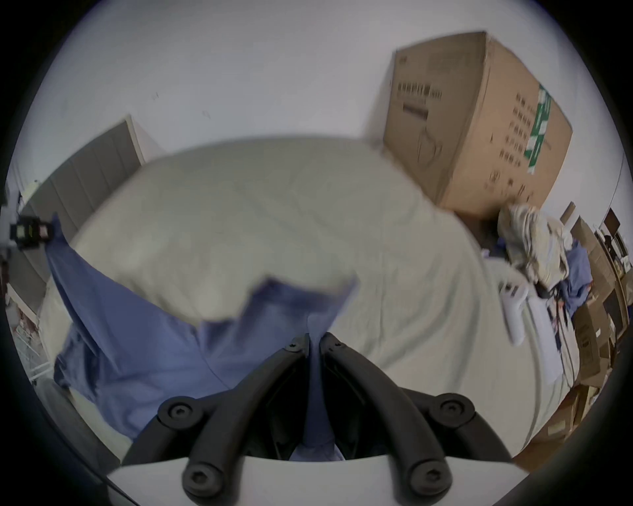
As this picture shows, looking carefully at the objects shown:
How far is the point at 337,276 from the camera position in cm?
38.3

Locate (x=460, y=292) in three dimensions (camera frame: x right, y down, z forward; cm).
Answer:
(34.2, 9.2, 35.8)

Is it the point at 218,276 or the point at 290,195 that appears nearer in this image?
the point at 218,276

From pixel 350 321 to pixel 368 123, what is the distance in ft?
3.087

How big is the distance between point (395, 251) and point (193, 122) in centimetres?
117.0

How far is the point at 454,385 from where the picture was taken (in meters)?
0.224

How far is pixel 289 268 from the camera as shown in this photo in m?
0.390

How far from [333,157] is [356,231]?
1.628 ft

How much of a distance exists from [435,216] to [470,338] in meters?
0.364

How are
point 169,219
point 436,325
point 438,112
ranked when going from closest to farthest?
1. point 436,325
2. point 438,112
3. point 169,219

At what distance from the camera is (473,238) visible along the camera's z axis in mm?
468

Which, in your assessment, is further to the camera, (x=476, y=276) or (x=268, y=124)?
(x=268, y=124)

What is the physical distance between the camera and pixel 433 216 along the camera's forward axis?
0.511 metres

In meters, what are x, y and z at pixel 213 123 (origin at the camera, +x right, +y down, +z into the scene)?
(-0.552, -0.700, 0.754)

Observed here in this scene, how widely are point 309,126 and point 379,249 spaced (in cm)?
76.1

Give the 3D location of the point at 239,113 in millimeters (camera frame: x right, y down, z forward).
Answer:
(-392, -714, 737)

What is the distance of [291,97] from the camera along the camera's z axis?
696mm

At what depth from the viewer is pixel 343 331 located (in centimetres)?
30.8

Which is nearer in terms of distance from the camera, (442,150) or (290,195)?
(442,150)

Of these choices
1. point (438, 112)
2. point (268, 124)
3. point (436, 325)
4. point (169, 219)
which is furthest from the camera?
point (268, 124)

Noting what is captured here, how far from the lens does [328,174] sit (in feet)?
2.233

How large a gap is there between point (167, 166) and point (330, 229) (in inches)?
43.39

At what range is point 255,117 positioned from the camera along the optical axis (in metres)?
0.763
